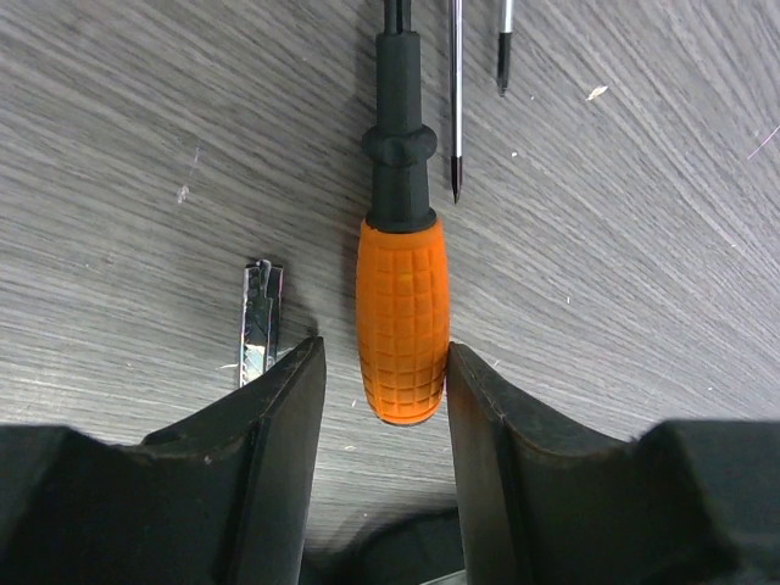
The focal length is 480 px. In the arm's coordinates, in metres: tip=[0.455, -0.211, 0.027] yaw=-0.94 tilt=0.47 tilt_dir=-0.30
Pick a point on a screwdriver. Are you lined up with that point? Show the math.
Screwdriver: at (402, 295)
Spot straight below the gripper: (383, 349)
Gap right in the picture ≈ 0.000 m
Gap up in the picture ≈ 0.029 m
Picture right, in the arm's axes = (cos(yaw), sin(yaw)) = (cos(-0.94), sin(-0.94)) = (0.590, -0.808)
Picture up, in the arm's axes = (-sin(yaw), cos(yaw)) = (0.808, 0.590)
Move = gap right × picture right + gap up × picture up = 0.000 × (0.590, -0.808) + 0.029 × (0.808, 0.590) = (0.023, 0.017) m
New position = tip + move = (0.455, -0.211) + (0.023, 0.017) = (0.478, -0.194) m
Distance to move = √(0.023² + 0.017²) = 0.029 m
Lined up (within 0.02 m)? 0.029 ≥ 0.02, so no
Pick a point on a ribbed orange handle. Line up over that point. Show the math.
Ribbed orange handle: at (402, 267)
Spot straight below the gripper: (383, 349)
Gap right in the picture ≈ 0.001 m
Gap up in the picture ≈ 0.037 m
Picture right, in the arm's axes = (cos(yaw), sin(yaw)) = (cos(-0.94), sin(-0.94)) = (0.590, -0.808)
Picture up, in the arm's axes = (-sin(yaw), cos(yaw)) = (0.808, 0.590)
Move = gap right × picture right + gap up × picture up = 0.001 × (0.590, -0.808) + 0.037 × (0.808, 0.590) = (0.030, 0.021) m
New position = tip + move = (0.455, -0.211) + (0.030, 0.021) = (0.485, -0.190) m
Distance to move = √(0.030² + 0.021²) = 0.037 m
Lined up already (within 0.02 m)? 0.037 ≥ 0.02, so no
